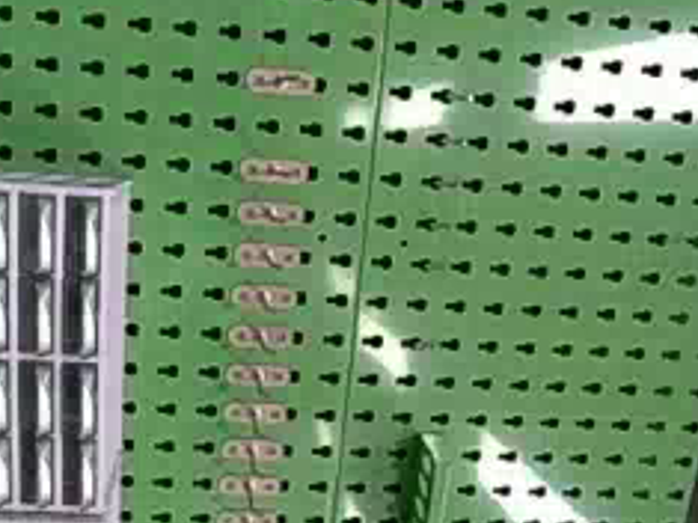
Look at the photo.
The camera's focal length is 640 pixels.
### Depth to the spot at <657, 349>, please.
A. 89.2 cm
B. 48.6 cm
A

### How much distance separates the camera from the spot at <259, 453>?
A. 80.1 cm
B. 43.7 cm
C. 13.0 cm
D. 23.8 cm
A

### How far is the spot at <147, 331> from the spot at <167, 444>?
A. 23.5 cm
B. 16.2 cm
B

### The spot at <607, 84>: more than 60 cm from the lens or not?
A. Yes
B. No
A

